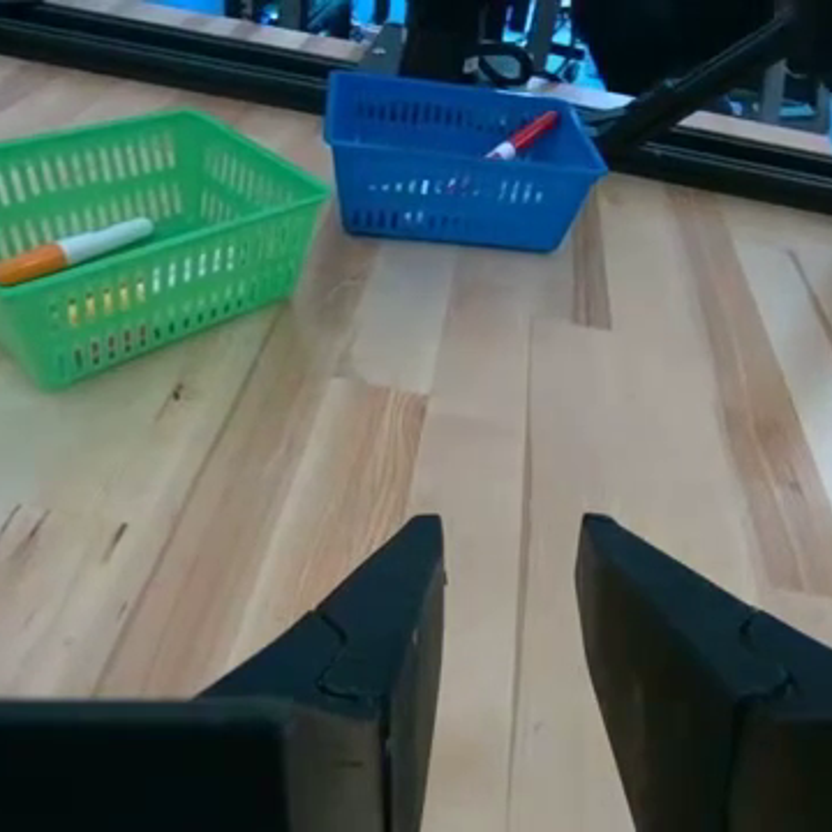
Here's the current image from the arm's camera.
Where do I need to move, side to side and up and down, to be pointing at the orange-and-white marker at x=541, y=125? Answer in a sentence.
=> Shift it 49 mm to the right and 71 mm up.
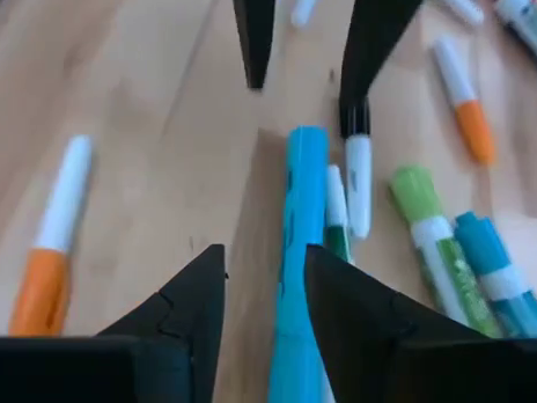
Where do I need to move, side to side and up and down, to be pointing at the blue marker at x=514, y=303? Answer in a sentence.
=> Shift it 115 mm to the right and 45 mm down.
